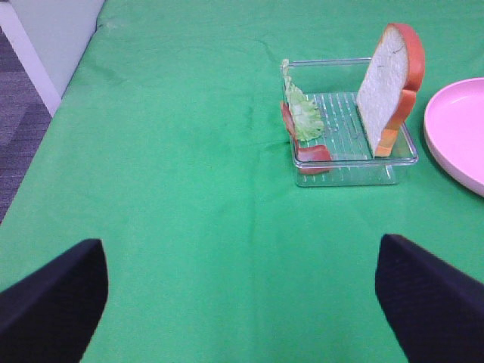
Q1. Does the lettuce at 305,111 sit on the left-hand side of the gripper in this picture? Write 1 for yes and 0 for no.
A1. 0

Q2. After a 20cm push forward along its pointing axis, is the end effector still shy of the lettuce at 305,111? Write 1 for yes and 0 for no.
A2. 1

